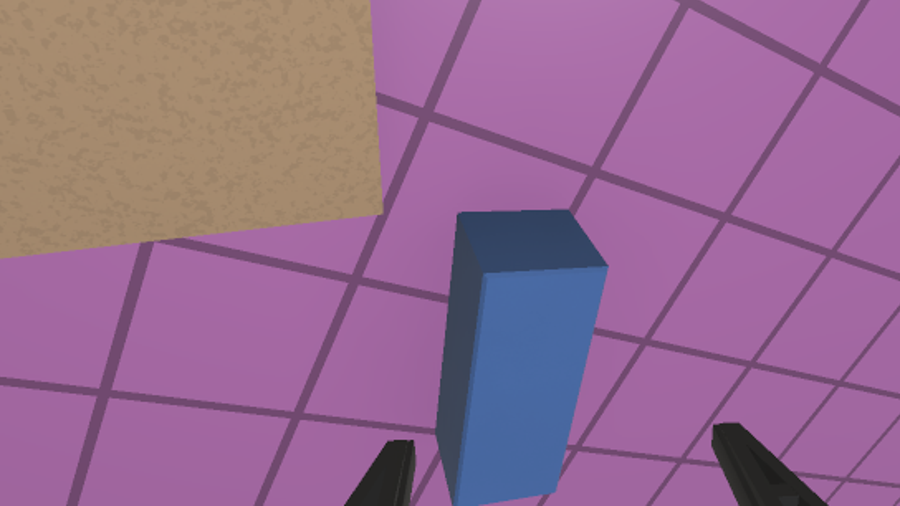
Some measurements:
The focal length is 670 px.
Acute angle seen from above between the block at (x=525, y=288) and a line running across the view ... 85°
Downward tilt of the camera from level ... 55°
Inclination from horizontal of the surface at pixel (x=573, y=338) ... 0°
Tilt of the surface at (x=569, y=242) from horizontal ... 90°
